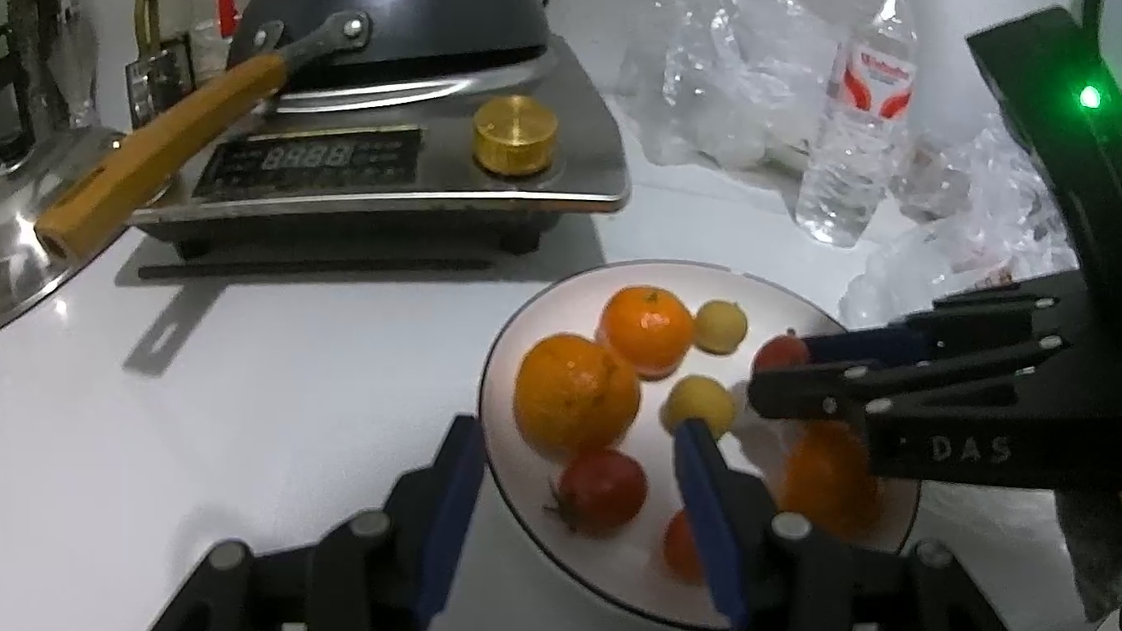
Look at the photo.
the on-screen vertical direction for getting the printed plastic bag at pixel (725,63) to the white plate at pixel (621,568) is down
Given the location of the printed plastic bag at pixel (725,63), the move that brings the orange at pixel (576,395) there in camera terms is 12 cm to the right, 23 cm up and 20 cm forward.
Compared with the printed plastic bag at pixel (725,63), the white plate at pixel (621,568) is, in distance from the camera, closer.
